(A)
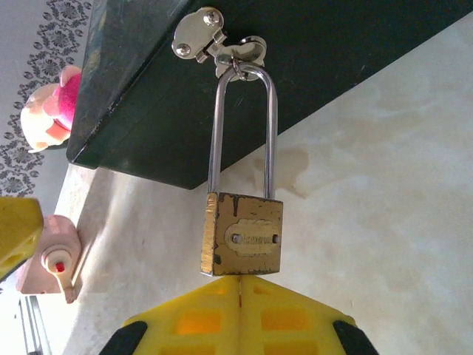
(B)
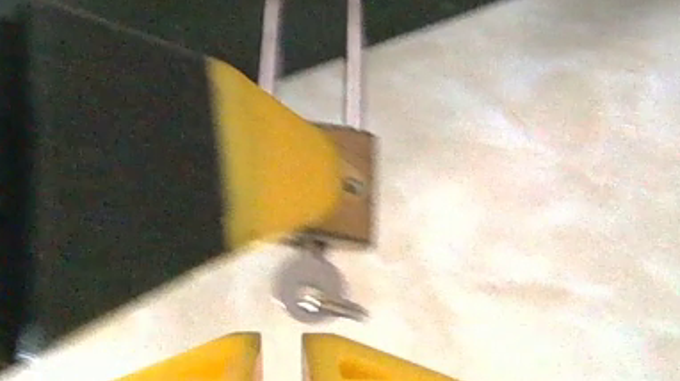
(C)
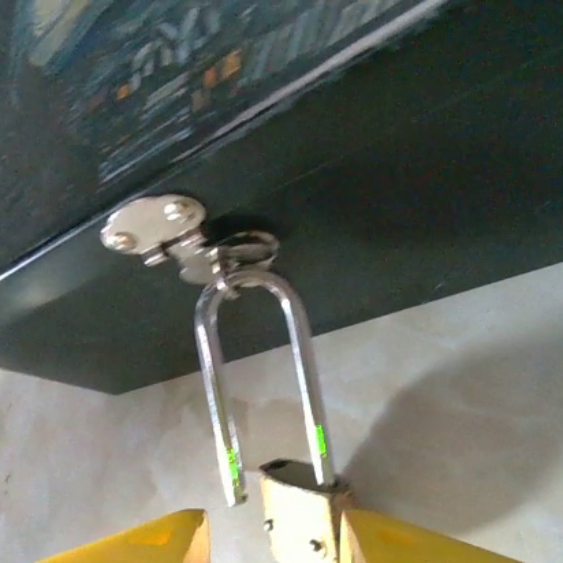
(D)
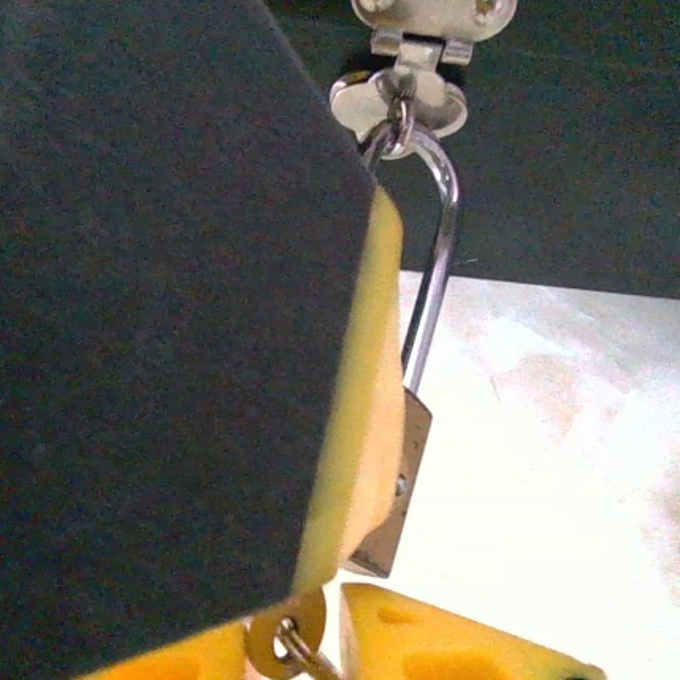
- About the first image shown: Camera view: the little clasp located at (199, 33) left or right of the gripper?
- Left
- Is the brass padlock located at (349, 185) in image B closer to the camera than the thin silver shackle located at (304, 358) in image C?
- No
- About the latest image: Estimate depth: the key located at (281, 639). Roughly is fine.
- 3 inches
